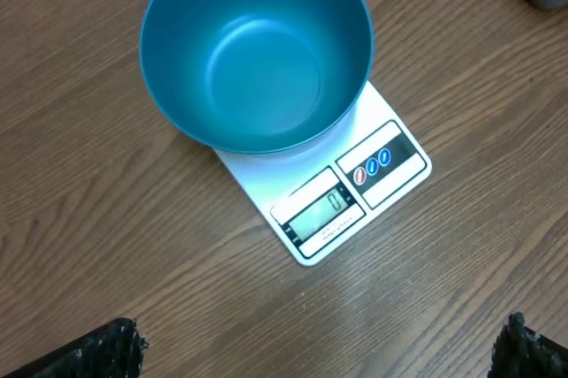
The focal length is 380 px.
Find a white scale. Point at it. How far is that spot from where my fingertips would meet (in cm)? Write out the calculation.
Where the fingertips would meet: at (320, 340), depth ≈ 9.5 cm
White scale: at (320, 186), depth ≈ 33.6 cm
Forward = object depth - fingertip depth = 33.6 - 9.5 = 24.1 cm
Right of the fingertips ≈ -0.2 cm
Down from the fingertips ≈ -5.3 cm
Distance = √(forward² + right² + down²) = √(24.1² + (-0.2)² + (-5.3)²) = 24.7 cm
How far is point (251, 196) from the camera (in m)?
0.33
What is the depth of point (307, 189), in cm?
33.5
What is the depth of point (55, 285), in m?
0.34
